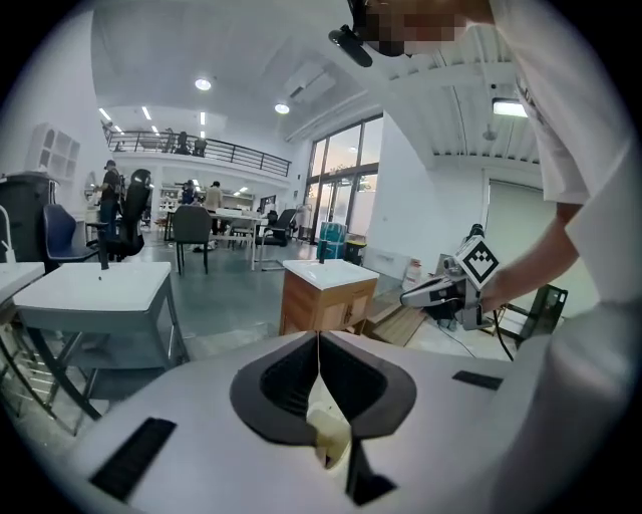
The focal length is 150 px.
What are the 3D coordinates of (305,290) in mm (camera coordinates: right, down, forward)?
(-69, 180, 826)

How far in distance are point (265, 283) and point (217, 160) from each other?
5.411m

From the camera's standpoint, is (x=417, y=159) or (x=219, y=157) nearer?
(x=417, y=159)

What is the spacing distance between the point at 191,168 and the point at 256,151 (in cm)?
252.6

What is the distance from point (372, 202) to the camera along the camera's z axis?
3754 mm

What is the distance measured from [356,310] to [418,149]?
2.760 metres

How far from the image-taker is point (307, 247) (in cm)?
472.2

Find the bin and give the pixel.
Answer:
(328, 438)

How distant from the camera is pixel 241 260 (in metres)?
2.385

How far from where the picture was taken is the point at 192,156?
3.646 m

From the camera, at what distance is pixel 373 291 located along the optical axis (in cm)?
109.9

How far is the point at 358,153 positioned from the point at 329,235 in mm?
2892

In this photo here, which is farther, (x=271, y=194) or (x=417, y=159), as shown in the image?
(x=271, y=194)

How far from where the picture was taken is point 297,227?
231.42 inches

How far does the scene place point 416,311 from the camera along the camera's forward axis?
6.337 ft

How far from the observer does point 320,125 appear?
449.0 cm

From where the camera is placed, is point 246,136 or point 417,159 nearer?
point 417,159

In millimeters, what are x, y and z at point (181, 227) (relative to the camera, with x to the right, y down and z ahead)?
(-1404, -317, 1228)
